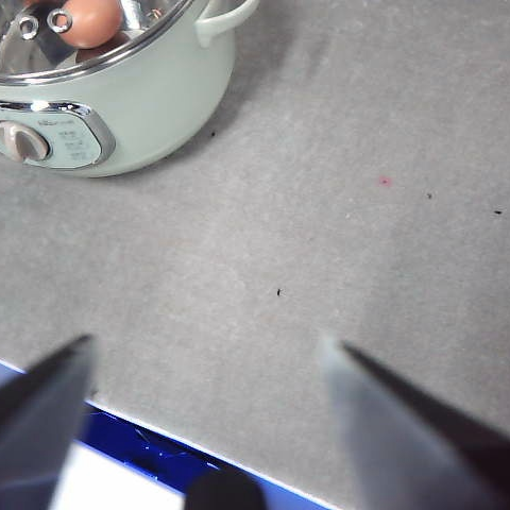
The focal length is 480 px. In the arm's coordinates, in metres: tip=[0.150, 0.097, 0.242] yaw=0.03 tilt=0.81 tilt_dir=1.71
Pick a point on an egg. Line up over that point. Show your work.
Egg: at (90, 18)
Going straight down, the gripper lands at: (249, 426)
Offset right in the image ≈ -0.117 m
Offset up in the image ≈ 0.298 m
Image right, in the arm's axes = (cos(yaw), sin(yaw)) = (cos(0.03), sin(0.03)) = (1.000, 0.030)
Image up, in the arm's axes = (-sin(yaw), cos(yaw)) = (-0.030, 1.000)
Move = offset right × image right + offset up × image up = -0.117 × (1.000, 0.030) + 0.298 × (-0.030, 1.000) = (-0.126, 0.294) m
Target = tip + move = (0.150, 0.097) + (-0.126, 0.294) = (0.024, 0.391) m
Distance to move = √((-0.126)² + 0.294²) = 0.320 m
Lined up already (within 0.02 m)? 0.320 ≥ 0.02, so no
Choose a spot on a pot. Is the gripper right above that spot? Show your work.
Pot: at (146, 105)
Going straight down, the gripper lands at: (249, 426)
Offset right in the image ≈ -0.070 m
Offset up in the image ≈ 0.216 m
Image right, in the arm's axes = (cos(yaw), sin(yaw)) = (cos(0.03), sin(0.03)) = (1.000, 0.030)
Image up, in the arm's axes = (-sin(yaw), cos(yaw)) = (-0.030, 1.000)
Move = offset right × image right + offset up × image up = -0.070 × (1.000, 0.030) + 0.216 × (-0.030, 1.000) = (-0.076, 0.214) m
Target = tip + move = (0.150, 0.097) + (-0.076, 0.214) = (0.074, 0.311) m
Distance to move = √((-0.076)² + 0.214²) = 0.227 m
Lined up (within 0.02 m)? 0.227 ≥ 0.02, so no
